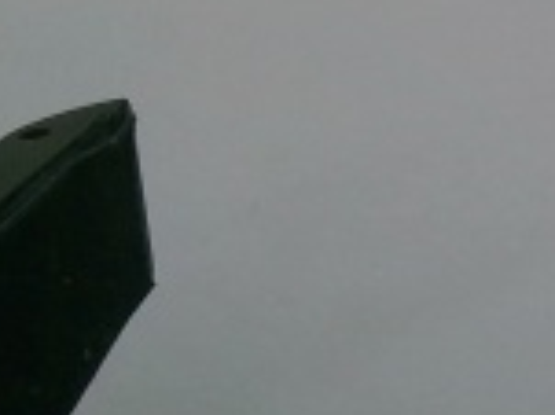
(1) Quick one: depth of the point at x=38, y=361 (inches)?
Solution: 3.1 in
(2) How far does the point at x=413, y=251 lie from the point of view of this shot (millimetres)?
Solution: 198 mm
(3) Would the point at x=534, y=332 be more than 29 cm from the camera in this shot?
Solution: No
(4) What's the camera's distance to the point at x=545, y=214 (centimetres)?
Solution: 20.5 cm
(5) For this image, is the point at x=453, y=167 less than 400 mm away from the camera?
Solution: Yes
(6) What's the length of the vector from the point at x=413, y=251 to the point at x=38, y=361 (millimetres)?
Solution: 130 mm
